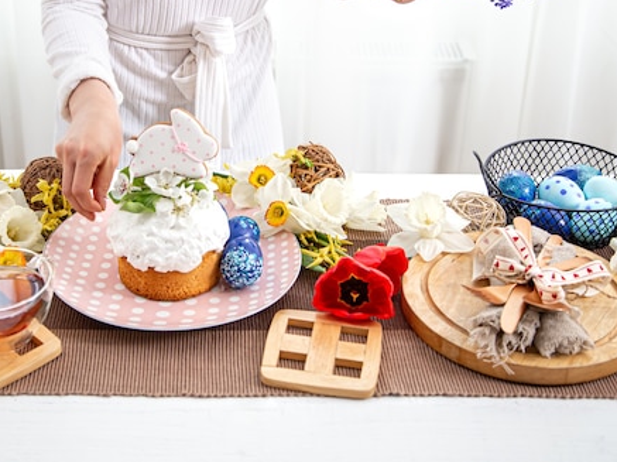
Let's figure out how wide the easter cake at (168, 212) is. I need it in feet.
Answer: 0.4 ft.
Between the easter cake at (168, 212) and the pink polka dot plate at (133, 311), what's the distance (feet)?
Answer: 0.4 ft.
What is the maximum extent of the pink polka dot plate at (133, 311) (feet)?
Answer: 0.8 ft.
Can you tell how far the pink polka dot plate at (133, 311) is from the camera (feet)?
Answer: 4.6 ft.
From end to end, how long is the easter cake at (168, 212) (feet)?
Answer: 0.7 ft.
